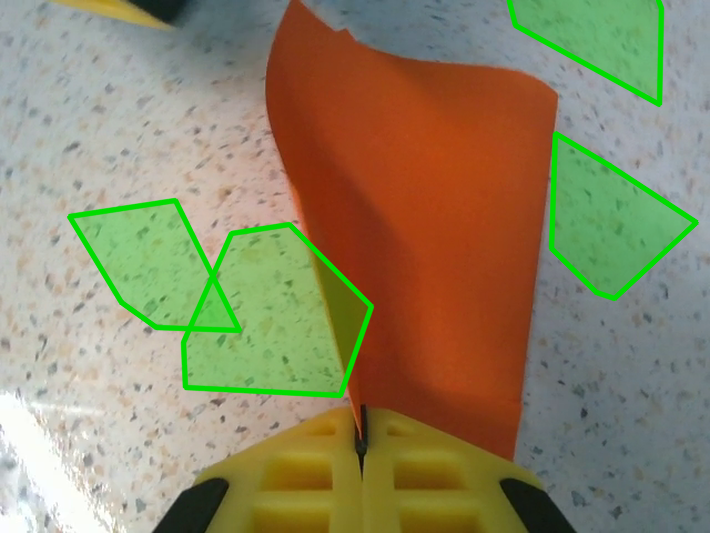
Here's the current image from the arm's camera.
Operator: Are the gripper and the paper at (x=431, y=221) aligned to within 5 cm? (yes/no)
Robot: yes
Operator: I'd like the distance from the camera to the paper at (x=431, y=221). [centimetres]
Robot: ~12.6 cm
